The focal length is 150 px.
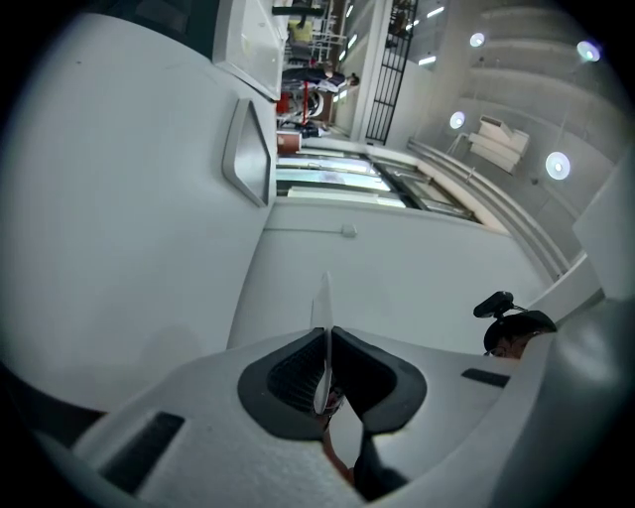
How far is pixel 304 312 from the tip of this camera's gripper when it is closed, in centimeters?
56.6

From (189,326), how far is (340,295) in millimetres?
607

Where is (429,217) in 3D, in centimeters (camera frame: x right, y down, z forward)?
(111.4, -37.3, 133.4)

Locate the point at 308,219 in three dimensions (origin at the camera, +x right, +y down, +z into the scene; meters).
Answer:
(-0.091, -0.241, 1.039)

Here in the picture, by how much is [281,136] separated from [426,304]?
3.934 m

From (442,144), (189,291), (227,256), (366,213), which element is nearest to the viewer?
(189,291)

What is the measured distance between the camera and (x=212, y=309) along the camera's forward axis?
0.994 feet

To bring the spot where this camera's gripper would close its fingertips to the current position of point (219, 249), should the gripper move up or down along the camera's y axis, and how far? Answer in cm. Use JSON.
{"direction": "up", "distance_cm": 6.5}

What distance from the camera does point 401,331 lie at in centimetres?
61.3

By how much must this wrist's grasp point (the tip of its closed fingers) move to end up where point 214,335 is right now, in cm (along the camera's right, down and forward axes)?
(-26.4, 14.5, 18.2)

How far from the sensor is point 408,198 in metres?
2.192

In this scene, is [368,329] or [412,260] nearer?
[368,329]

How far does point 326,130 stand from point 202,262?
4789 mm

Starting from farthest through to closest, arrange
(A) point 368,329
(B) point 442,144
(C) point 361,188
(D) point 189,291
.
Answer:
(B) point 442,144, (C) point 361,188, (A) point 368,329, (D) point 189,291

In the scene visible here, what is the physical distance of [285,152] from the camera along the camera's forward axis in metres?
3.116

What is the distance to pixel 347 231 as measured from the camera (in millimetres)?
984

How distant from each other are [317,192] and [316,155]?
6.194ft

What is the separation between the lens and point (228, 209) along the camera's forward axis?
1.251 ft

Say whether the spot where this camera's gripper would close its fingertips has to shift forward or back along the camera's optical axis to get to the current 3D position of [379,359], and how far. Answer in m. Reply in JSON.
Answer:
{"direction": "back", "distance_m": 0.049}

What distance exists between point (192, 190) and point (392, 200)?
96.51 inches

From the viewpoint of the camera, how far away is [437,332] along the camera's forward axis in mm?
611

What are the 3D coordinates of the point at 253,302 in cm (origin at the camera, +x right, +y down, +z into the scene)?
(-30.3, 21.8, 62.5)

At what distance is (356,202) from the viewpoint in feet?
4.083

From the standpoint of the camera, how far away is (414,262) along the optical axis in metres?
0.909

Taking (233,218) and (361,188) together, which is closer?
(233,218)

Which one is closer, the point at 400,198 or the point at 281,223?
the point at 281,223

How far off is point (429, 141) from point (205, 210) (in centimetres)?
684.5
